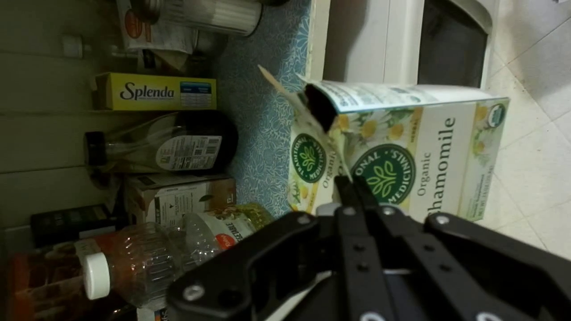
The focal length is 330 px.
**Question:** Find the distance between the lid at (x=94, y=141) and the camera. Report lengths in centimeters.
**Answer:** 37.3 cm

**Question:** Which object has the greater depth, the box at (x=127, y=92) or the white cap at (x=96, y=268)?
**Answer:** The box

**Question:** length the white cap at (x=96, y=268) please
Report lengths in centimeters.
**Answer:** 4.0 cm

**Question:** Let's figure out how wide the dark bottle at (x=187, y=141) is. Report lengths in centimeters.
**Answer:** 7.3 cm

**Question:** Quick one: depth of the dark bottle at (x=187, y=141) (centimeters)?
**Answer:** 42.6 cm

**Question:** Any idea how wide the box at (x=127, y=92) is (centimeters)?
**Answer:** 4.7 cm

